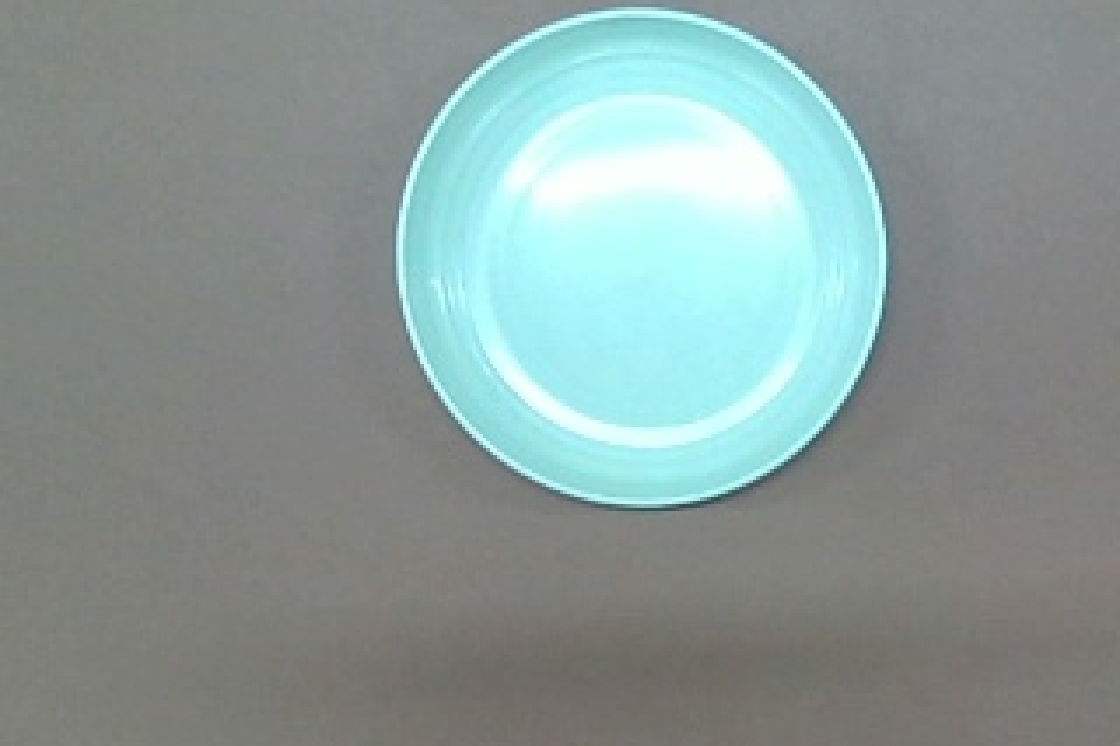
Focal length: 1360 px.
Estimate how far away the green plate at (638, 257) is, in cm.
54.2
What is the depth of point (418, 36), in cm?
55.4
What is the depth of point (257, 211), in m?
0.564
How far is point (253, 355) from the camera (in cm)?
57.4
